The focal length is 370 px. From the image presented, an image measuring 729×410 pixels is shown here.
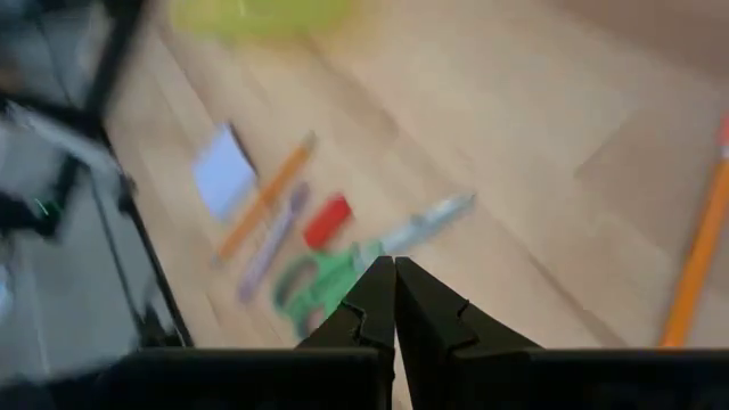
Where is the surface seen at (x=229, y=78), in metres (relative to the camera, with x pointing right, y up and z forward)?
(-0.148, 0.136, 0.387)

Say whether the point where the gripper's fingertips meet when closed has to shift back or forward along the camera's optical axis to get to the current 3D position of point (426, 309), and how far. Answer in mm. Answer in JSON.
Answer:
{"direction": "back", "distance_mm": 37}

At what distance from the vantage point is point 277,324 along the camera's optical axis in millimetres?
333

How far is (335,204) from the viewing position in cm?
29.5

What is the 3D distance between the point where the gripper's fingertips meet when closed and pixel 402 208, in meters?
0.151

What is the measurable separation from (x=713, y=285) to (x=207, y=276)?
0.416 metres

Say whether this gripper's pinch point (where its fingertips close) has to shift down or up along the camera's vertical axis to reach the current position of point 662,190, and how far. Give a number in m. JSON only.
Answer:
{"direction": "up", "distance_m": 0.026}

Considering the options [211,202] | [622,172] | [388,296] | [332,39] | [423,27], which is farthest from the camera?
[211,202]

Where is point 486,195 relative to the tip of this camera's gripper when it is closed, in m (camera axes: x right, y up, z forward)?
(0.062, 0.025, 0.116)

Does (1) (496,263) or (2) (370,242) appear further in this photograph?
(2) (370,242)

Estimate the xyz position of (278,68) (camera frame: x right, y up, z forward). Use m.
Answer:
(-0.085, 0.128, 0.341)

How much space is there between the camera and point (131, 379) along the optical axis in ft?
0.111

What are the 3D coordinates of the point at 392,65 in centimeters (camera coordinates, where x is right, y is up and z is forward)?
(1.7, 10.3, 26.8)

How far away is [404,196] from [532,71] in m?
0.110

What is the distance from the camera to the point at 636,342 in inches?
7.13

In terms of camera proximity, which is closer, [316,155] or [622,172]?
[622,172]

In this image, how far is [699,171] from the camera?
17.4cm

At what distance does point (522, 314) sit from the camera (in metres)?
0.212

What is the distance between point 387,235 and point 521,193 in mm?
95

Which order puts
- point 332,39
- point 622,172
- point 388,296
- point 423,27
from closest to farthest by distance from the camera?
point 388,296 < point 622,172 < point 423,27 < point 332,39

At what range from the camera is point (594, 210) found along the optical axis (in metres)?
0.193

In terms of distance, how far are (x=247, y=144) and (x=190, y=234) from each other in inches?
5.67

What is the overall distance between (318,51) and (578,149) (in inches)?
8.60

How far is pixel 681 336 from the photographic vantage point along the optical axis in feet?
0.583

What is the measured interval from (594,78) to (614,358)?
0.209 m

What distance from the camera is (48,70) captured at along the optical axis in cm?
55.3

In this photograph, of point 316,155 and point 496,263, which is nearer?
point 496,263
